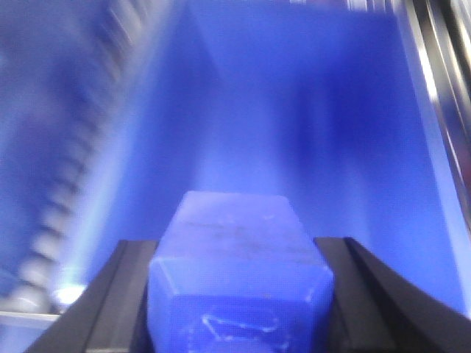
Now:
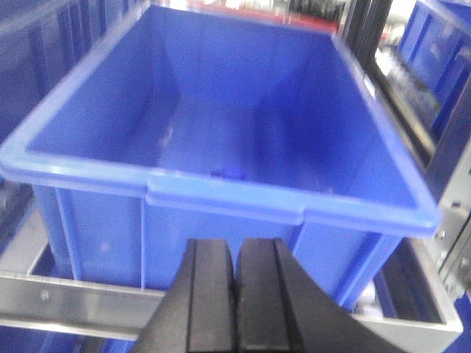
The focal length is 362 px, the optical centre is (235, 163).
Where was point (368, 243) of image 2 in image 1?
hidden
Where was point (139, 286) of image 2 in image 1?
hidden
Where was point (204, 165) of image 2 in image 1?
[244, 174]
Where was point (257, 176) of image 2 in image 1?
[299, 183]
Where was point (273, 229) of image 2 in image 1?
hidden
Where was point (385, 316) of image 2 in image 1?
hidden
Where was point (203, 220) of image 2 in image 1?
hidden
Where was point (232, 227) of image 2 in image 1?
hidden
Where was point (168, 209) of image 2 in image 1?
hidden
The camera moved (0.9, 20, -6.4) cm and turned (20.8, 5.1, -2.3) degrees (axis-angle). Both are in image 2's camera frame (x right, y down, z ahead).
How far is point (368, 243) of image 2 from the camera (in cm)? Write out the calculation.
Same point in image 1: hidden, so can't triangulate
Depth ≈ 31.5 cm
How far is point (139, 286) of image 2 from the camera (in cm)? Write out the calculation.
Same point in image 1: hidden, so can't triangulate
Depth ≈ 37.5 cm
